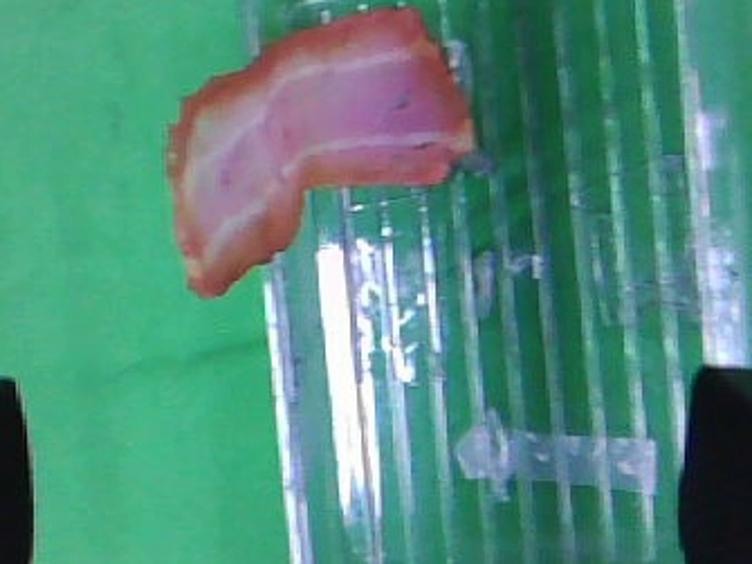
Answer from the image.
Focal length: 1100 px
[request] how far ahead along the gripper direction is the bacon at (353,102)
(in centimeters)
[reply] 18.9 cm
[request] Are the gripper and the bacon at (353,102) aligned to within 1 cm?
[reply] no
